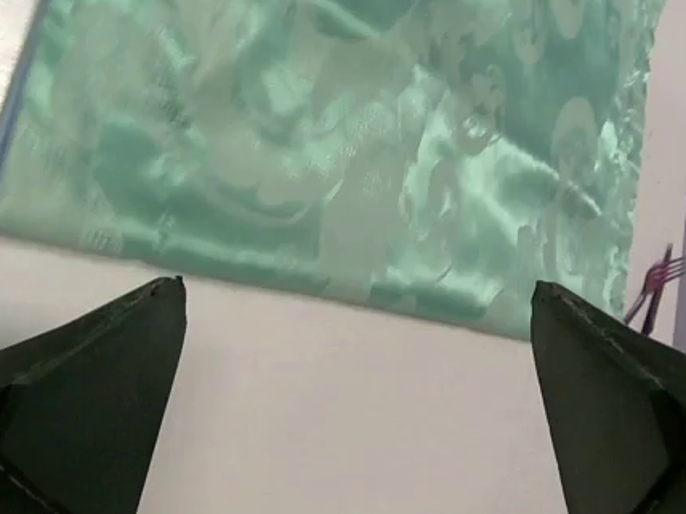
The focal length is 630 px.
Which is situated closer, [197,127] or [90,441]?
[90,441]

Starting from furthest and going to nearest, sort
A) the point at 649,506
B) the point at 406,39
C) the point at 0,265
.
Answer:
the point at 406,39 > the point at 0,265 > the point at 649,506

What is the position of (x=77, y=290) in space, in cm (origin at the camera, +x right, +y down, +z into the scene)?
(-9.2, 1.2, 22.5)

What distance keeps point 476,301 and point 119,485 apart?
0.32 m

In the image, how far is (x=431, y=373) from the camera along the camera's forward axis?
38.8 cm

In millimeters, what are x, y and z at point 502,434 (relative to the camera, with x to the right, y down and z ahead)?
(118, 130, 463)

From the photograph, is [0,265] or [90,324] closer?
[90,324]

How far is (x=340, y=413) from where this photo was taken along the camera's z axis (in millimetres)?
331

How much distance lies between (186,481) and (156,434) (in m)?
0.14

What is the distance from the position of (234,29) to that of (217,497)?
0.20 meters

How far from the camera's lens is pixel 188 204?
25.2cm

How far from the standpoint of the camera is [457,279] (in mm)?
395

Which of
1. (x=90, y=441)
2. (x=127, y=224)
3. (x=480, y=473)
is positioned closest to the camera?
(x=90, y=441)

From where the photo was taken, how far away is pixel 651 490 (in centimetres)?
8.3

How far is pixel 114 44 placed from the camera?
224mm

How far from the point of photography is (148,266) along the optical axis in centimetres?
24.3

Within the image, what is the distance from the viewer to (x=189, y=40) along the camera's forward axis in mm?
244

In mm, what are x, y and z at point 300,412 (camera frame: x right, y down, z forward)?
(-20, 75, 311)

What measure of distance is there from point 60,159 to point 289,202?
0.336 ft

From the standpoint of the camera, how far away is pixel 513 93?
1.396 feet

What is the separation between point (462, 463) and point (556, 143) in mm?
251

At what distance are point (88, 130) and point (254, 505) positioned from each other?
180 mm

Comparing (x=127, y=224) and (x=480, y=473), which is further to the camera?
(x=480, y=473)
